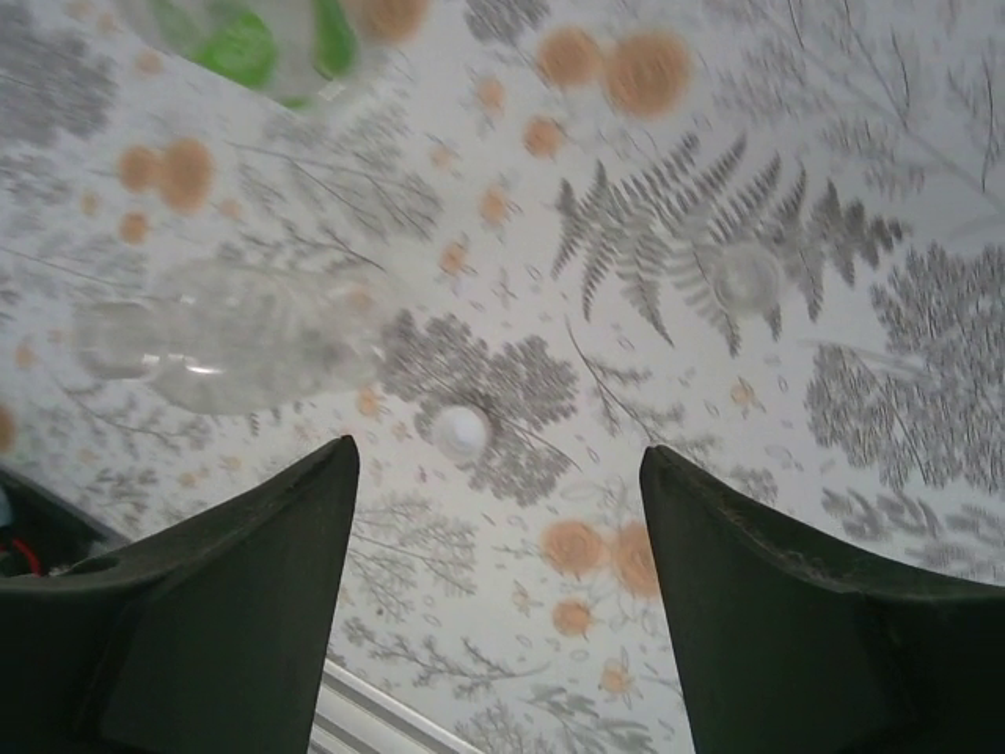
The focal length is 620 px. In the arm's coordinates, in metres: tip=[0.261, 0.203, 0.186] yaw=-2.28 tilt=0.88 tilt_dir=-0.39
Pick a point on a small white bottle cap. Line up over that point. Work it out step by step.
Small white bottle cap: at (462, 431)
Where the gripper would land: (625, 398)
Gap right in the picture ~ -0.082 m
Gap up in the picture ~ -0.019 m
Picture right, in the arm's axes = (cos(yaw), sin(yaw)) = (cos(-2.28), sin(-2.28)) = (-0.651, -0.759)
Picture up, in the arm's axes = (-sin(yaw), cos(yaw)) = (0.759, -0.651)
Move = gap right * picture right + gap up * picture up = -0.082 * (-0.651, -0.759) + (-0.019) * (0.759, -0.651) = (0.039, 0.075) m
Goal = tip + move = (0.261, 0.203) + (0.039, 0.075) = (0.300, 0.278) m
Length of the move = sqrt(0.039**2 + 0.075**2) = 0.085 m
Lined up already (within 0.02 m)? 0.085 >= 0.02, so no
